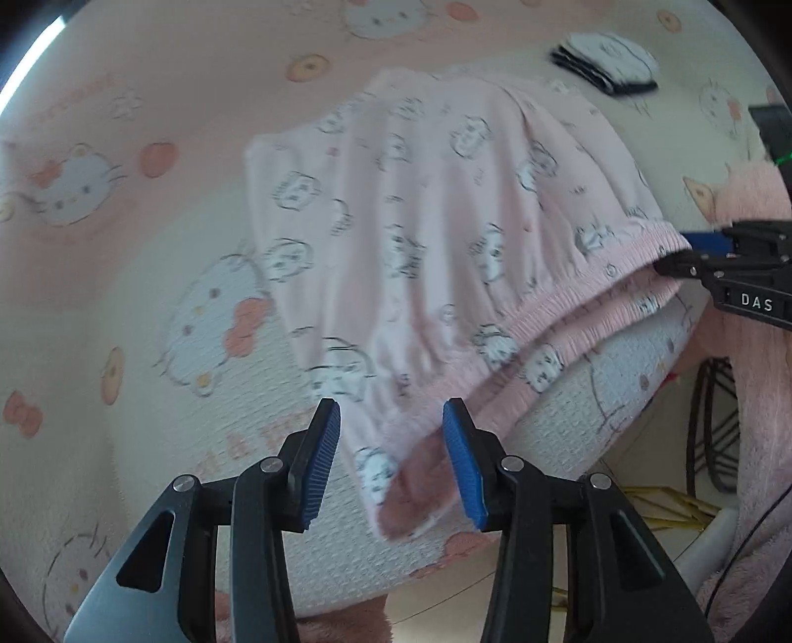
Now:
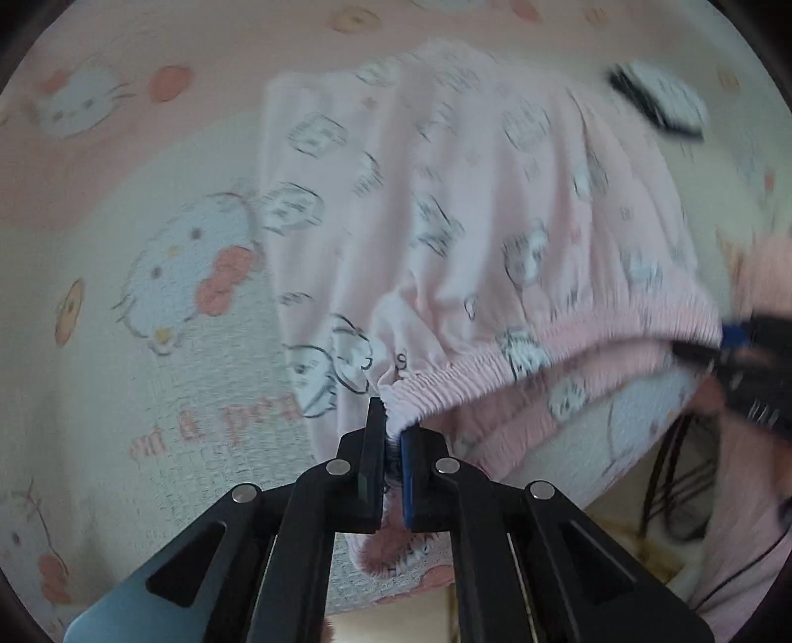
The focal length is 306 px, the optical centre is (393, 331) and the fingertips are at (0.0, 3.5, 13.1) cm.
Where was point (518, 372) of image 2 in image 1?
[493, 366]
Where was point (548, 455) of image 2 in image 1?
[536, 422]
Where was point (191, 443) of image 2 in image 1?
[239, 461]
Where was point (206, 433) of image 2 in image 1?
[250, 450]
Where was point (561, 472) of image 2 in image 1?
[553, 435]
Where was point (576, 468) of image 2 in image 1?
[567, 430]
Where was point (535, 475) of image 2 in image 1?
[528, 444]
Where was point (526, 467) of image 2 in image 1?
[517, 436]
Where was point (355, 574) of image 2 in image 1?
[387, 550]
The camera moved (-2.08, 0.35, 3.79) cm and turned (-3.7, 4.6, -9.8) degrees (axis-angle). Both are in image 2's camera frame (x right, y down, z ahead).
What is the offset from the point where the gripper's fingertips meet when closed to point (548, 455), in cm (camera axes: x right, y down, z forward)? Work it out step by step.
Same point in image 1: (536, 422)
Lens distortion: too large to triangulate
Depth by eye ≈ 15.5 cm
Right of the camera ≈ 9.3 cm
Down from the camera ≈ 7.5 cm
From the fingertips = (right, down, depth) − fingertips = (9.3, 7.5, 15.5) − (0.0, 3.5, 13.1) = (9.3, 4.0, 2.4) cm
Between the fingers? no
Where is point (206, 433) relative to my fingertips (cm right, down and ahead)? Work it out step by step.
Same point in image 1: (250, 450)
Lens distortion: too large to triangulate
Depth by eye ≈ 16.3 cm
Right of the camera ≈ -12.1 cm
Down from the camera ≈ 6.6 cm
From the fingertips = (right, down, depth) − fingertips = (-12.1, 6.6, 16.3) − (0.0, 3.5, 13.1) = (-12.1, 3.1, 3.2) cm
Between the fingers? no
